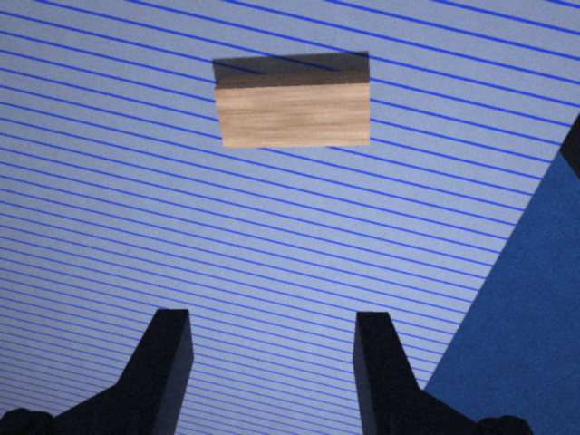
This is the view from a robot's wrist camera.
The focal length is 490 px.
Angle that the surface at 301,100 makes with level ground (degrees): 0
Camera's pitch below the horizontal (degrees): 56
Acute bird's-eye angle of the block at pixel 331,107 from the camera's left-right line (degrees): 5
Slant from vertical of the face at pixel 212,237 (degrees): 90
